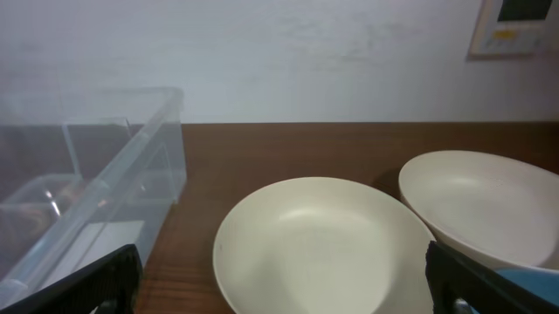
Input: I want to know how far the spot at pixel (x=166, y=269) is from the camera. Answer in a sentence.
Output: The depth is 29.7 cm.
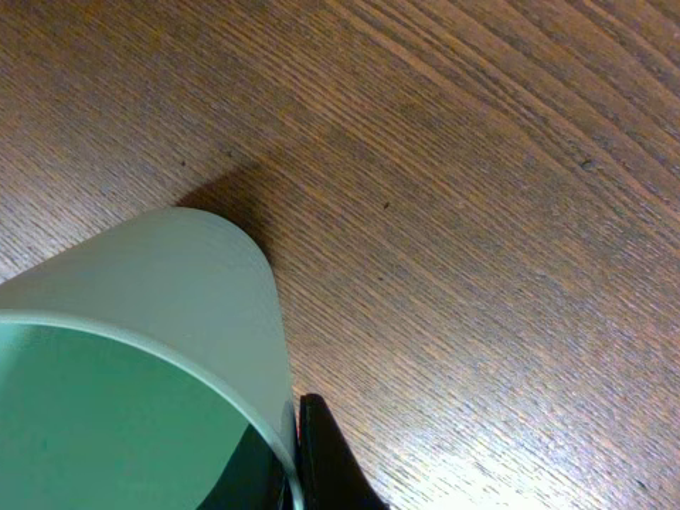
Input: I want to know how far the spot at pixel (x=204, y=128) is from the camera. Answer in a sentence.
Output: The depth is 13.8 cm.
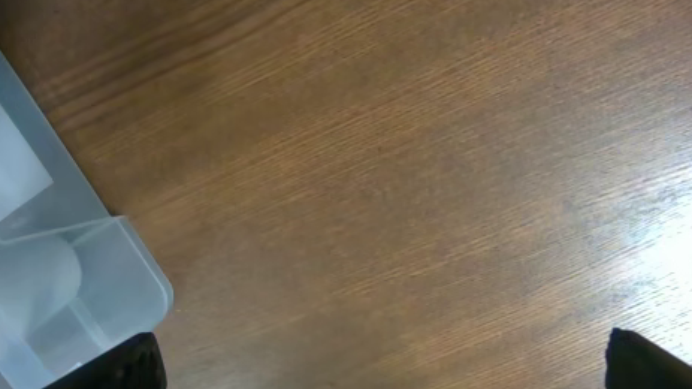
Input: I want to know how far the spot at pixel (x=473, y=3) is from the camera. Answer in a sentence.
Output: The depth is 27.5 cm.
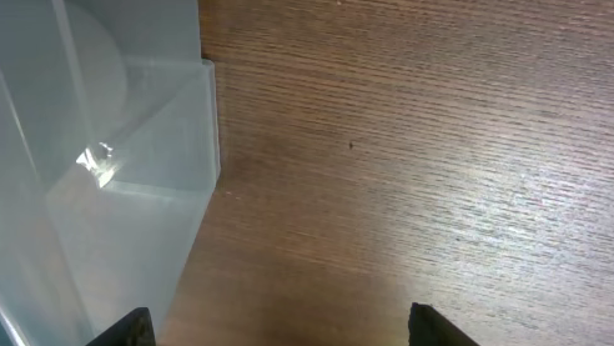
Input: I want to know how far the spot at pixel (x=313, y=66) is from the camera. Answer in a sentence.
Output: The depth is 17.4 cm.
